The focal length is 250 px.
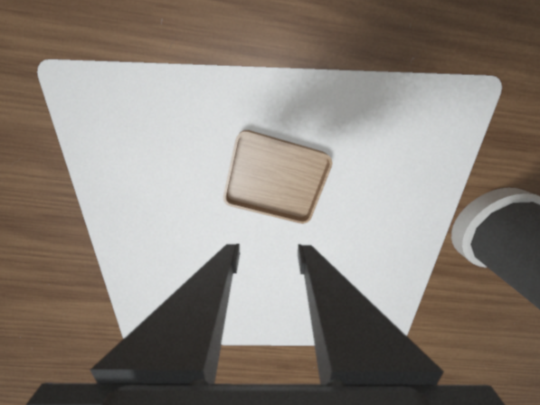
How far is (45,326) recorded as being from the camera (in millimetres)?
331

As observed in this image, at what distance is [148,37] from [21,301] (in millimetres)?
359

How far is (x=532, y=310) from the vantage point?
328 millimetres

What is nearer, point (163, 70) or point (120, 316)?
point (163, 70)

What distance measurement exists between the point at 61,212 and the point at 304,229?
26.3cm

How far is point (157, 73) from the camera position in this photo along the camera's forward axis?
0.21 m

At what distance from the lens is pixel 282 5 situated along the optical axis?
0.19m

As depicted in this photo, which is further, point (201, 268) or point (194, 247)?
point (194, 247)

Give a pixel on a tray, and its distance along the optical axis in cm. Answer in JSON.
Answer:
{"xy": [276, 177], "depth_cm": 24.6}

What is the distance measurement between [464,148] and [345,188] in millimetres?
118

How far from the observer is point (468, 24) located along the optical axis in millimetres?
200

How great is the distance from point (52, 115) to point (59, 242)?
0.14 meters

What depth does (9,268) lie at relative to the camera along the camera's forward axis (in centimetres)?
29.1

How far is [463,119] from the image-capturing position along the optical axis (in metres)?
0.23

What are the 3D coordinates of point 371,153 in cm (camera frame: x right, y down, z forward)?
(9.9, -4.7, 24.0)

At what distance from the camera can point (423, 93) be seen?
0.22 meters

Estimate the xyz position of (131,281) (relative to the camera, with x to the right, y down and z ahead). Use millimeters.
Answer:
(-171, 98, 301)

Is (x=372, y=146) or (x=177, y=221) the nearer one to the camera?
(x=372, y=146)
